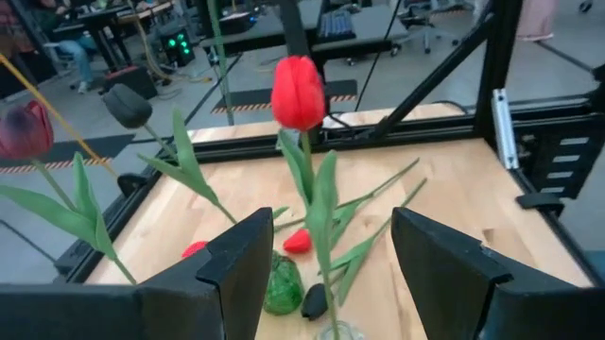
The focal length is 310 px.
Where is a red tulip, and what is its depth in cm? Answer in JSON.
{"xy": [298, 93], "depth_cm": 18.9}
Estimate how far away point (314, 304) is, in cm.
37.9
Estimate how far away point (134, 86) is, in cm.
363.2
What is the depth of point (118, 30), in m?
3.701
